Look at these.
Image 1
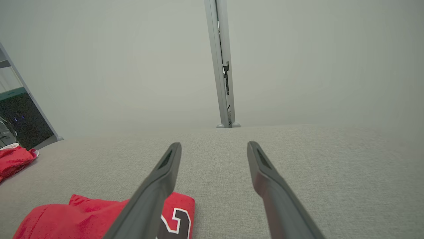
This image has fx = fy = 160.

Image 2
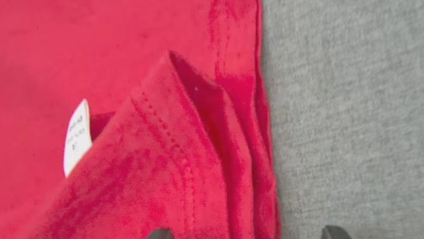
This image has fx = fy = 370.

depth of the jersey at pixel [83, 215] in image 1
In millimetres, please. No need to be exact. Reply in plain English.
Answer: That's 183 millimeters.
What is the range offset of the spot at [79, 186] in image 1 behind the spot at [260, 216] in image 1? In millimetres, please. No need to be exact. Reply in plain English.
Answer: Depth difference is 95 millimeters.
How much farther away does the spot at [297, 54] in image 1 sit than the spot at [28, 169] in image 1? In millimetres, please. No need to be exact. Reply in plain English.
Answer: About 175 millimeters.
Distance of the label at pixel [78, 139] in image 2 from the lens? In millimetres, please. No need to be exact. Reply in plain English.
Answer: 154 millimeters or so.
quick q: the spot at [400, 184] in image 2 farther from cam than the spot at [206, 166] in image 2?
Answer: No.
